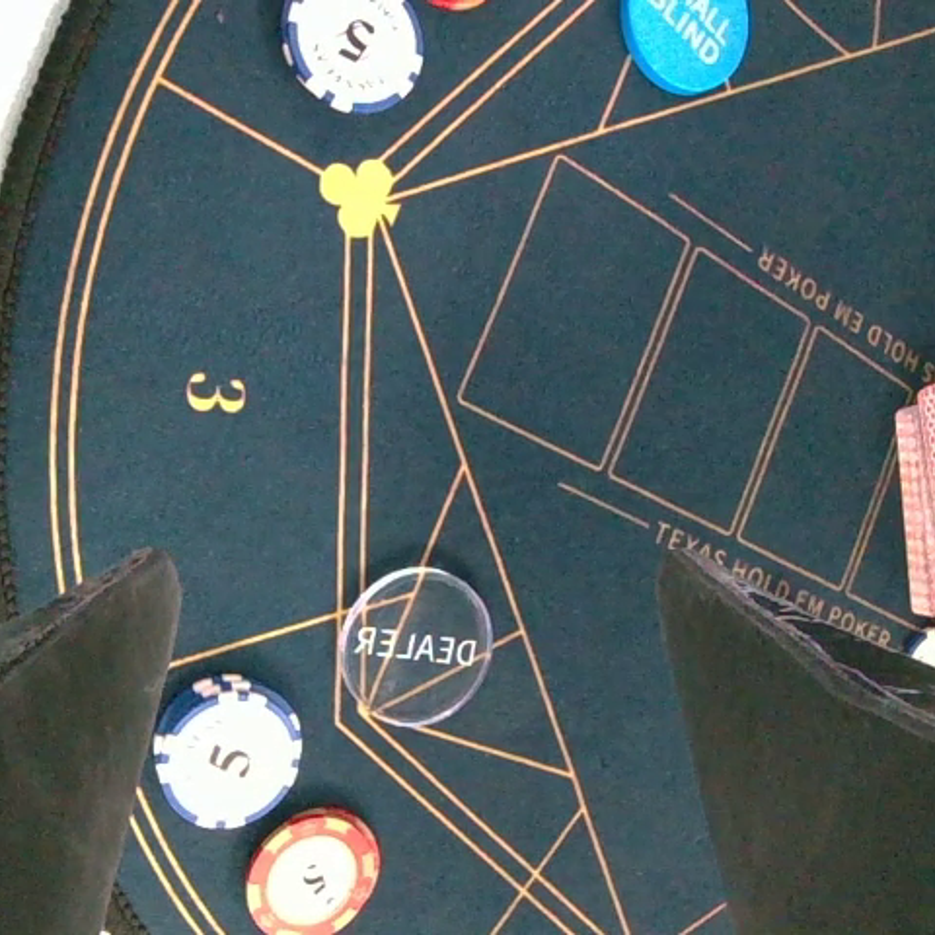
(1) Say how far the tool tip is from the red-and-white chip near (310,881).
Solution: Roughly 15.5 centimeters.
(2) Lateral shift needed to align the end effector with the blue-white chip near (351,43)?
Solution: Maybe 1.7 centimeters left.
(3) How far is the blue-white chip near (351,43) beyond where the jaws currently end, along the gripper axis?
Solution: I'd say 16.3 centimeters.
